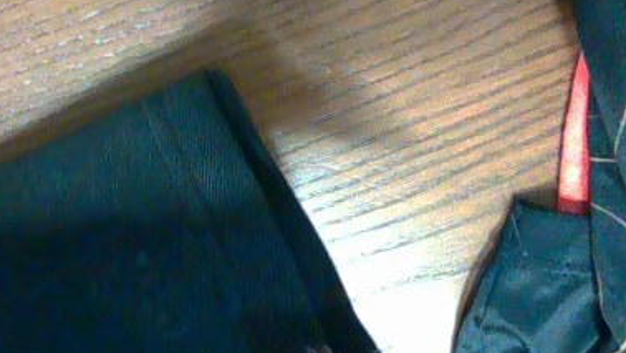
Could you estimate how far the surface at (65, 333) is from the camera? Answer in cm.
17.4
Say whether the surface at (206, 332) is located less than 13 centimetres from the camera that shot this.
no
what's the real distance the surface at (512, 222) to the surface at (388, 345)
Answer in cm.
6.1
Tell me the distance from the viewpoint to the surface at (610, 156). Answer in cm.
16.1
